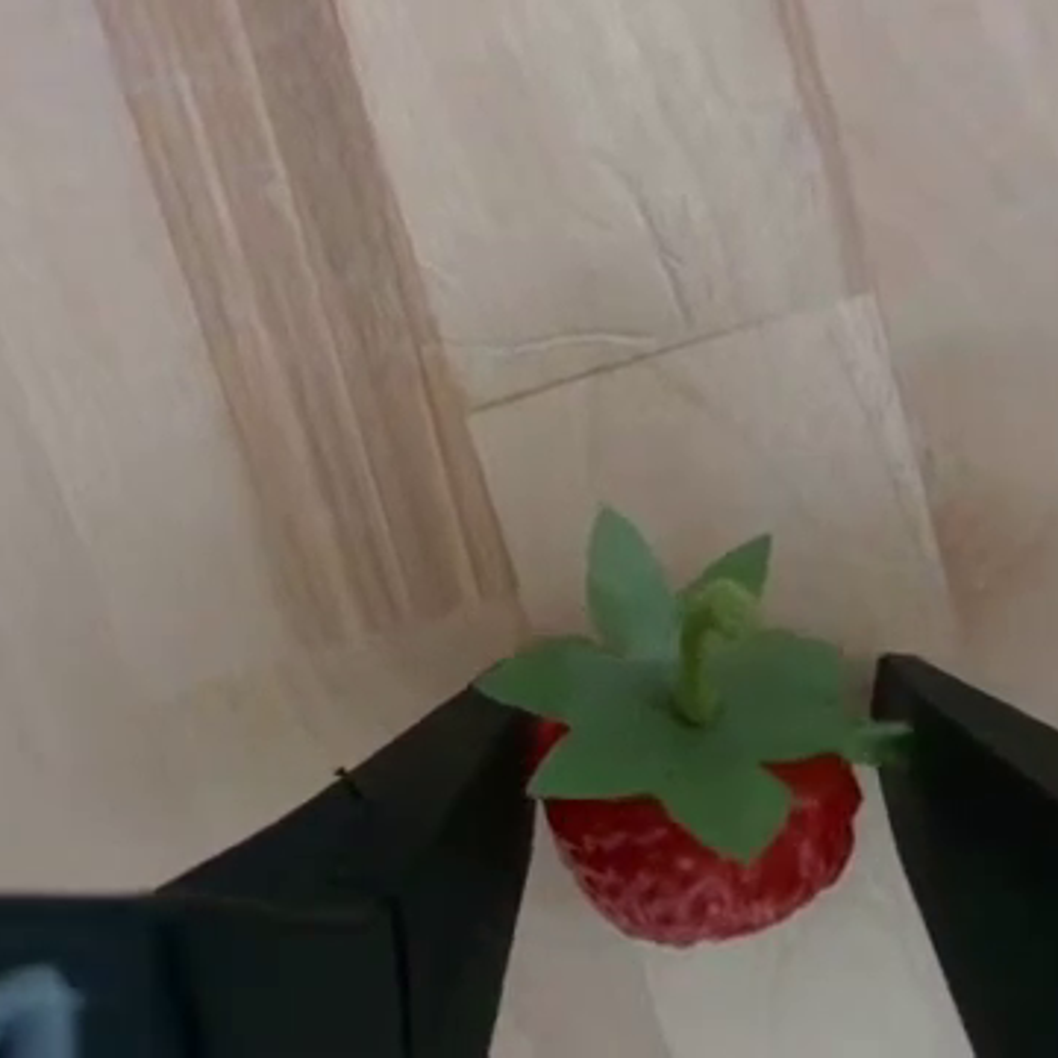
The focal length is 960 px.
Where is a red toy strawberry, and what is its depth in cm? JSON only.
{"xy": [703, 739], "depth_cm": 8.7}
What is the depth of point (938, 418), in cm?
10.4
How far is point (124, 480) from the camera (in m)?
0.104
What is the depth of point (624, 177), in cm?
10.0
